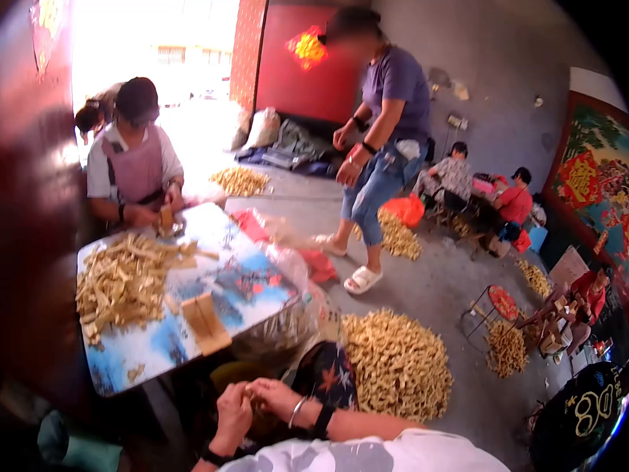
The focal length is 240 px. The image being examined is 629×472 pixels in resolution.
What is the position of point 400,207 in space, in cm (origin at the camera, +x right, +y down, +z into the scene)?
(72.9, -24.5, 195.1)

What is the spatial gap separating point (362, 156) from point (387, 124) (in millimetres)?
165

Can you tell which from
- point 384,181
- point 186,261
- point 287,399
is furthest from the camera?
point 384,181

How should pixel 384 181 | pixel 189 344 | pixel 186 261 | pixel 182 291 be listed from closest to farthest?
pixel 189 344, pixel 182 291, pixel 186 261, pixel 384 181

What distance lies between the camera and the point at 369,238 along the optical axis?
111.5cm

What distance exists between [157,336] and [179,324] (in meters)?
0.063

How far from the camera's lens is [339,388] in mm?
516

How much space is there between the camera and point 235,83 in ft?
7.860

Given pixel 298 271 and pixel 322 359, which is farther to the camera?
pixel 298 271

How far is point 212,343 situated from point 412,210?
5.880ft

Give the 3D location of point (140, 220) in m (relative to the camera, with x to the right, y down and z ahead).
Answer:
(-0.601, -0.068, 0.688)

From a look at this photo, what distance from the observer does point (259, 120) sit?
2.427 m

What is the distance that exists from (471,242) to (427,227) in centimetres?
45.5

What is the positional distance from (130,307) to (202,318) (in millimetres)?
197

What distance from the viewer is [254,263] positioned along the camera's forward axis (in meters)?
0.693

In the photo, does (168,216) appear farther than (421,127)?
No

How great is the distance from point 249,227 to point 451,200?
163.3 cm

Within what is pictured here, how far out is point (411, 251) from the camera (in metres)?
1.661

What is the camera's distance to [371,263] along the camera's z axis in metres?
1.238

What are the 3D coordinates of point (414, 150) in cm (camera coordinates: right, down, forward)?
(41.6, -35.7, 90.0)

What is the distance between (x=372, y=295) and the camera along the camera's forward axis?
4.367ft

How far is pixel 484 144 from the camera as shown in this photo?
247.0cm
